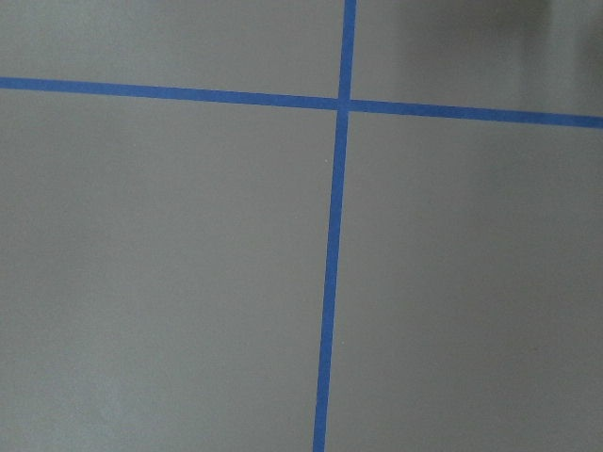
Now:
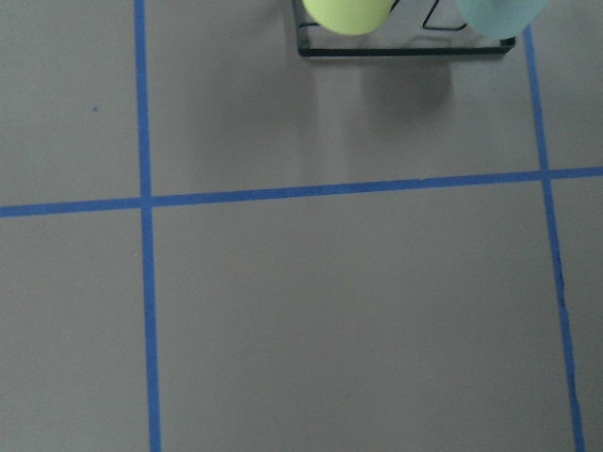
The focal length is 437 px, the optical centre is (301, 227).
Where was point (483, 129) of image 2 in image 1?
out of view
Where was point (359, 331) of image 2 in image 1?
[555, 284]
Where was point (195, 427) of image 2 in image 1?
[362, 350]
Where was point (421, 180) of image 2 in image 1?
out of view
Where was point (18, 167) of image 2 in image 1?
[215, 48]
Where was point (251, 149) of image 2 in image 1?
[467, 59]
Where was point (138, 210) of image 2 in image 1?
[334, 114]
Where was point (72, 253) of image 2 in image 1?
[260, 149]
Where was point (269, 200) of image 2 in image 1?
[479, 121]
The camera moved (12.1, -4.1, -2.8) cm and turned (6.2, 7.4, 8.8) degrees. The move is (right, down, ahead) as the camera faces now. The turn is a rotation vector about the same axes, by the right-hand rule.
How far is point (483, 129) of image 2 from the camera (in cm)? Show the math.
Same point in image 1: out of view, so can't triangulate
Estimated depth: about 45.7 cm
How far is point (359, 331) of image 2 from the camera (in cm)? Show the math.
Same point in image 1: (555, 284)
Lens distortion: small
Without the rotation = (555, 284) rotated by (-6.2, -7.4, -8.8) degrees = (496, 294)
Disparity in x = 496 - 359 = 137 px
Pixels from centre = 496 - 301 = 195 px
Depth = (focal length * move right - pixels from centre * move ahead) / disparity = (437 * 12.1 - 195 * (-2.8)) / 137 = (5287.7 - (-546)) / 137 = 5833.7 / 137 = 42.6 cm
